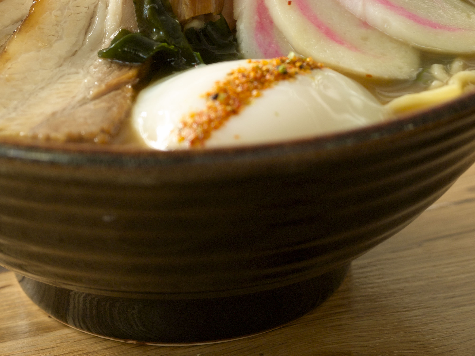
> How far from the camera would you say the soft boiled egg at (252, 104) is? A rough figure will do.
35 cm
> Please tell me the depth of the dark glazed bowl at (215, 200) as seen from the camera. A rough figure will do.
32 cm
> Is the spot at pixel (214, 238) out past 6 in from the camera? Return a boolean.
true
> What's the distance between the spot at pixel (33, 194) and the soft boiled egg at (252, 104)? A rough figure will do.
6 cm
